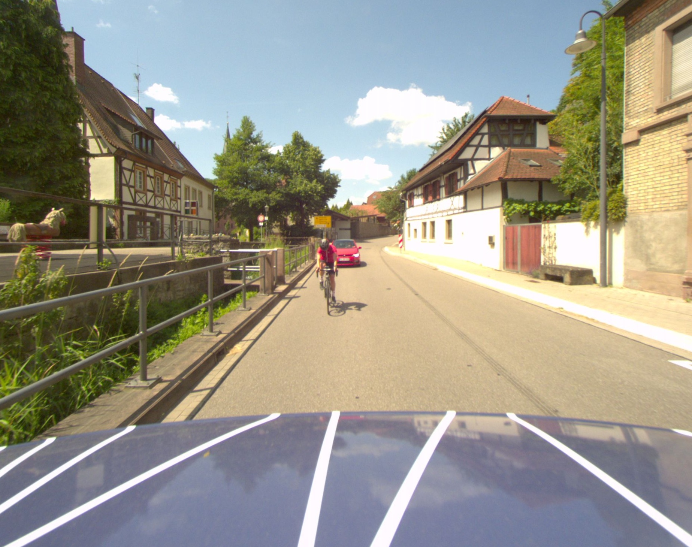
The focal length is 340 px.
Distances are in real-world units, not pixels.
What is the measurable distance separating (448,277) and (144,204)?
19.2m

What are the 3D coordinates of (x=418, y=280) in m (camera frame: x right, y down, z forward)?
(2.67, 0.22, 12.78)

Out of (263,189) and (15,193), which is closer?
(15,193)

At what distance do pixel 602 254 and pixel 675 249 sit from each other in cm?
159

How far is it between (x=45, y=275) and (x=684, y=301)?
11.6 m

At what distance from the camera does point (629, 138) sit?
826 cm

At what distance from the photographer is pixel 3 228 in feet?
29.1

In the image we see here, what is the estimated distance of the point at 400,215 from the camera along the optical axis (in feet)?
120

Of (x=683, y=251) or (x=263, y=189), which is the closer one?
(x=683, y=251)

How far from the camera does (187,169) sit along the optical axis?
1048 inches

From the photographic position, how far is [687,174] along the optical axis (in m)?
7.08

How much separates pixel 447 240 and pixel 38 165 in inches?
803

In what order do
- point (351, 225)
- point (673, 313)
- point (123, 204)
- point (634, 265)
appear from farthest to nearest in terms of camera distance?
point (351, 225) → point (123, 204) → point (634, 265) → point (673, 313)

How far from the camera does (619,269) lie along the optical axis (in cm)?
896

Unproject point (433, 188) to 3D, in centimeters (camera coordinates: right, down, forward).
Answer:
(586, -579, 2274)

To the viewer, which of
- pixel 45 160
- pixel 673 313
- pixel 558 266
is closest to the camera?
pixel 673 313

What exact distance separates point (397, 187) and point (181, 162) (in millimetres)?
21989

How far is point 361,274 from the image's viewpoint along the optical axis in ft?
49.4

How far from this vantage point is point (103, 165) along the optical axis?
18.5 metres

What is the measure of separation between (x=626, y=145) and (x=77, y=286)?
11.6m

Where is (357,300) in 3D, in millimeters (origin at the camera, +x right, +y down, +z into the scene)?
(284, 688, 9158)

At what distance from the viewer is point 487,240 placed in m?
15.6

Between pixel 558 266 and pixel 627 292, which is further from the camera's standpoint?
pixel 558 266
